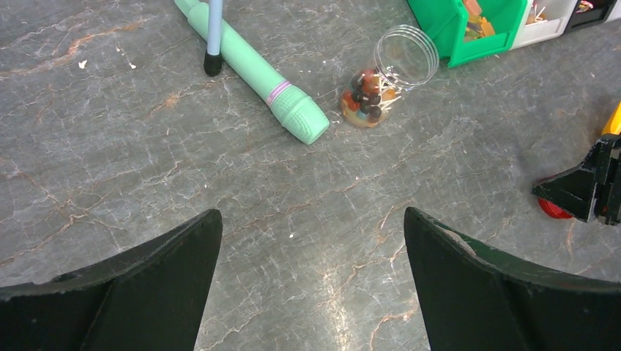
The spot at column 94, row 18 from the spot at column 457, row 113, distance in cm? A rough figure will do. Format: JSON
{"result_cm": 47}
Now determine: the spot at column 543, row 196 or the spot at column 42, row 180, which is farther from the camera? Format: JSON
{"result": "spot at column 543, row 196"}
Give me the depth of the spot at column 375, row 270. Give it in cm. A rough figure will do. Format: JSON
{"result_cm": 36}
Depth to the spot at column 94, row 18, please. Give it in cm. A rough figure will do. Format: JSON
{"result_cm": 35}
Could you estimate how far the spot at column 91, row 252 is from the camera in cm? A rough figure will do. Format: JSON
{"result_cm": 30}
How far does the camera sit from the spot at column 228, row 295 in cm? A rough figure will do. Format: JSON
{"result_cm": 32}
